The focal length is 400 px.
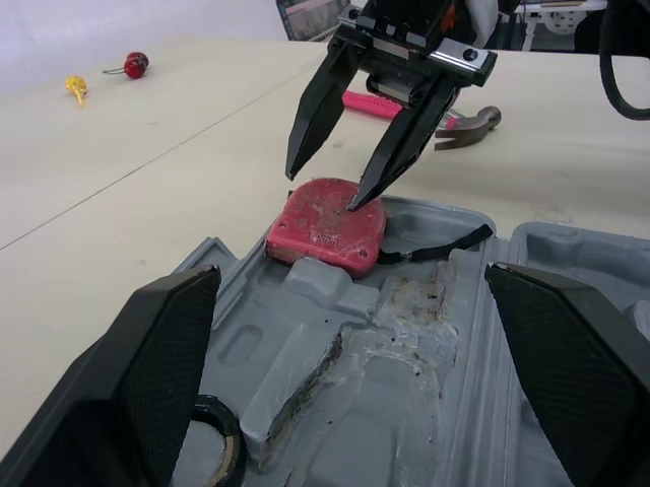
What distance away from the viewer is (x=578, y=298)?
0.072 m

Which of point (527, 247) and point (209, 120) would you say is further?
point (209, 120)

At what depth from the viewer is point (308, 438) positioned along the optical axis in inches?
5.51

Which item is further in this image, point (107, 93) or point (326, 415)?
point (107, 93)

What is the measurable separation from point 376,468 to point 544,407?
7.2 cm

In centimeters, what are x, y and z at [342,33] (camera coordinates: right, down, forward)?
(1.0, -10.4, 19.6)

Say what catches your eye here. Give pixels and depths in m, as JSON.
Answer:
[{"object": "hammer", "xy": [472, 121], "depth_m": 0.332}]

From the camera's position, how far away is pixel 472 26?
0.189m

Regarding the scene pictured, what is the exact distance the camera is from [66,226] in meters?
0.272

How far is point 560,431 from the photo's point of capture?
73 mm

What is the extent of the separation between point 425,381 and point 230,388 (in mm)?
76

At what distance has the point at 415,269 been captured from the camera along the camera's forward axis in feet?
0.664

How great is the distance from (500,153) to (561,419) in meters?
0.272

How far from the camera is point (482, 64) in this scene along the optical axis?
0.574 feet

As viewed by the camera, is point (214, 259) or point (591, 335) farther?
point (214, 259)

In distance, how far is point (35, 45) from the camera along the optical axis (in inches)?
23.63

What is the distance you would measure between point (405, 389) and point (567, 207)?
0.555 feet

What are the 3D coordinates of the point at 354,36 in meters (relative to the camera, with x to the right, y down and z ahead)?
(0.016, -0.102, 0.193)
